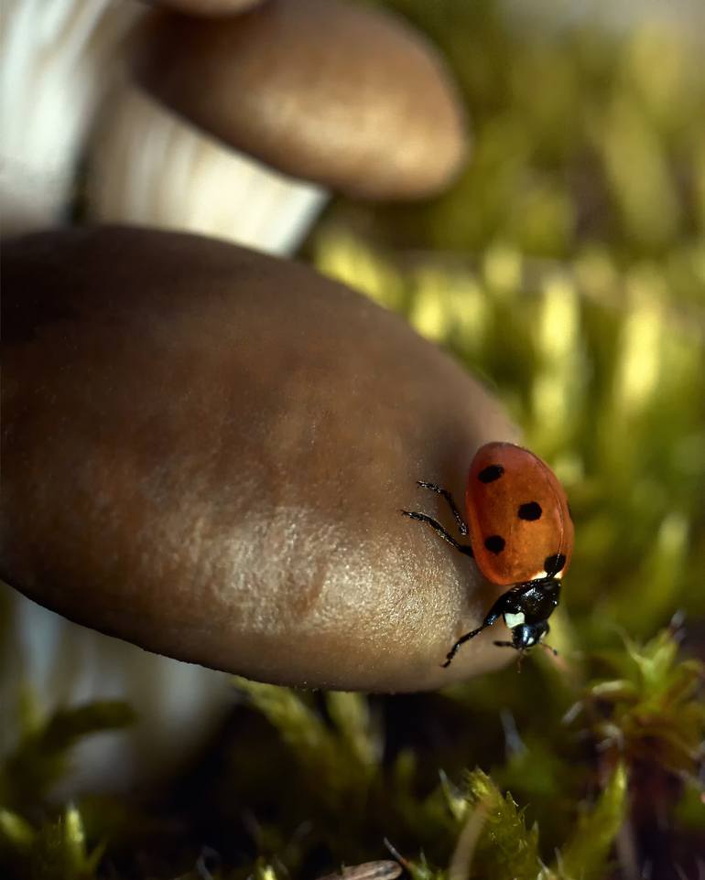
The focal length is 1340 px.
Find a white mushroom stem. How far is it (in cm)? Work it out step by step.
Location: (190, 180)
Edges: (93, 142), (309, 226)
Apparent size = sqrt((309 - 93)^2 + (226 - 142)^2) = 232 px
Actual size: about 1.3 cm
Depth = focal length * actual size / apparent size = 1340 * 1.3 / 232 = 7.5 cm
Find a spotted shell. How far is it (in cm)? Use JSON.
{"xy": [516, 516], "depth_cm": 4.9}
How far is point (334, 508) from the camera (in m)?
0.047
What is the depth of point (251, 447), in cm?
4.7
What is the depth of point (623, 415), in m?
0.073
